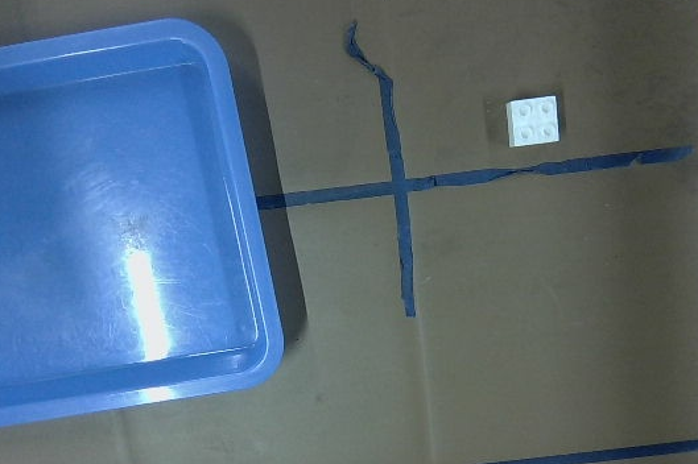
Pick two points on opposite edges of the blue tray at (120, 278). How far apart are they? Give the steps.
Physical size ≈ 26.4 cm
Edges: (72, 35), (129, 405)
Apparent size = √((129 − 72)² + (405 − 35)²) = 374 px
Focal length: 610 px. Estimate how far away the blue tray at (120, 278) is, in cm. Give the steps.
Depth = focal length × physical size ÷ apparent size = 610 × 26.4 ÷ 374 = 43.1 cm
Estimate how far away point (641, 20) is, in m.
0.435
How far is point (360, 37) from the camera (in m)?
0.435
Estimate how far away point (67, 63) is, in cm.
41.9
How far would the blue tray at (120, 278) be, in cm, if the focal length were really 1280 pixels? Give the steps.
Depth = focal length × physical size ÷ apparent size = 1280 × 26.4 ÷ 374 = 90.4 cm
